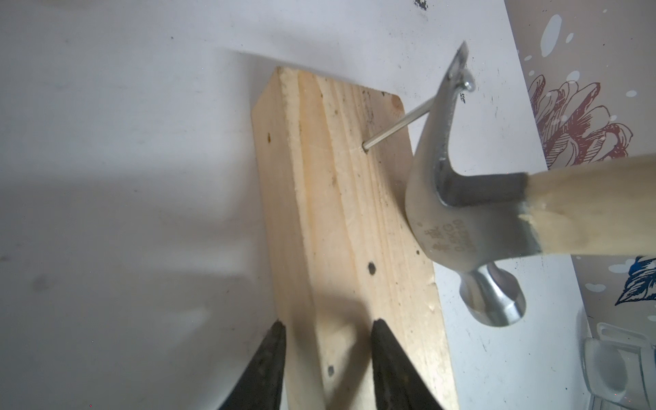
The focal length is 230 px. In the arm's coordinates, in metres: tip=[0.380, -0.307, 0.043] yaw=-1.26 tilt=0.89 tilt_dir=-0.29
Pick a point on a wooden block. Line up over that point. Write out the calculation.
Wooden block: at (352, 271)
Where the gripper would land: (326, 330)
Gap right in the picture: about 0.006 m
Gap up in the picture: about 0.022 m
Picture right, in the arm's axes = (cos(yaw), sin(yaw)) = (cos(-1.26), sin(-1.26)) = (0.306, -0.952)
Picture up, in the arm's axes = (-sin(yaw), cos(yaw)) = (0.952, 0.306)
Move = gap right * picture right + gap up * picture up = 0.006 * (0.306, -0.952) + 0.022 * (0.952, 0.306) = (0.023, 0.001) m
Goal = tip + move = (0.380, -0.307) + (0.023, 0.001) = (0.403, -0.306) m
Length of the move = sqrt(0.023^2 + 0.001^2) = 0.023 m
Lined up before the move (within 0.02 m)? 0.023 >= 0.02, so no
